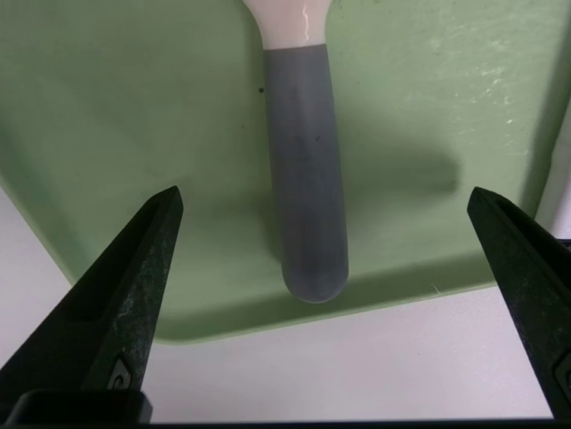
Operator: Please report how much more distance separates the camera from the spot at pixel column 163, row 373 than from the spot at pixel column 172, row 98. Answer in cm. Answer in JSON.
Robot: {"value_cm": 6.6}
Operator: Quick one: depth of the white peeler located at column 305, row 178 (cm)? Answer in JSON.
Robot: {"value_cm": 11.3}
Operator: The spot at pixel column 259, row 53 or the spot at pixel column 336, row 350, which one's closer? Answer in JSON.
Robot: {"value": "spot at pixel column 259, row 53"}
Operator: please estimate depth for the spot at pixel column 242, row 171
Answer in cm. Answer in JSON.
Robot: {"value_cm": 13.1}
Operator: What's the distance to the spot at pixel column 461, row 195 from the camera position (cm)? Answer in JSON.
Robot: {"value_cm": 13.1}
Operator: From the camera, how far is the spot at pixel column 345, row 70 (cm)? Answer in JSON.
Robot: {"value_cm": 11.3}
